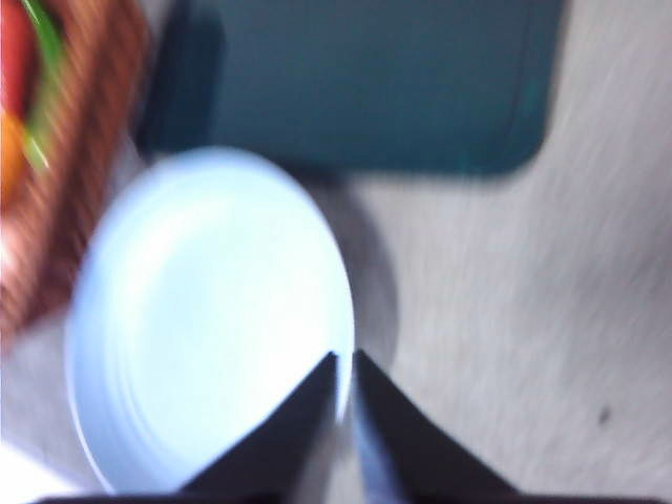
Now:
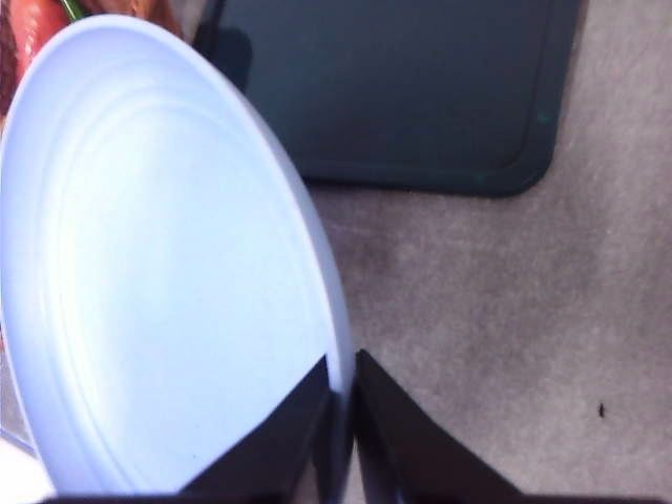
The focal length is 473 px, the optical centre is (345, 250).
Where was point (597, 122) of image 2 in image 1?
[598, 93]
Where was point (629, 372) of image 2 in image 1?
[633, 374]
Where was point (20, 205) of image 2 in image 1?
out of view
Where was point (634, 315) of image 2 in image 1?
[639, 312]
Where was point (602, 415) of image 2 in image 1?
[604, 423]
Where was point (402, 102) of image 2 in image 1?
[382, 77]
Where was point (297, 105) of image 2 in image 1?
[271, 84]
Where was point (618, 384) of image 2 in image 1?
[621, 388]
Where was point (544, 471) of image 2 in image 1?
[541, 480]
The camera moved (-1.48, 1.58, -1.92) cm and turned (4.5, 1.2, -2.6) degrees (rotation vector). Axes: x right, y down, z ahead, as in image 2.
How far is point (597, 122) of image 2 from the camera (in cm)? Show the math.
Match in image 1: (598, 93)
Lens distortion: small
Corrected for the turn = (598, 93) rotated by (-4.5, -1.2, 2.6) degrees = (586, 146)
Parallax in y = 146 - 122 = 24 px
Pixels from centre = 146 - 250 = -104 px
Depth = (focal length * move down - pixels from centre * move ahead) / parallax = (473 * 1.58 - (-104) * (-1.92)) / 24 = (747.34 - 199.68) / 24 = 547.66 / 24 = 22.8 cm
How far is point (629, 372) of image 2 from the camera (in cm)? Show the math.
Match in image 1: (633, 374)
Lens distortion: small
Corrected for the turn = (633, 374) rotated by (-4.5, -1.2, 2.6) degrees = (620, 426)
Parallax in y = 426 - 372 = 54 px
Pixels from centre = 426 - 250 = 176 px
Depth = (focal length * move down - pixels from centre * move ahead) / parallax = (473 * 1.58 - 176 * (-1.92)) / 54 = (747.34 - (-337.92)) / 54 = 1085.26 / 54 = 20.1 cm
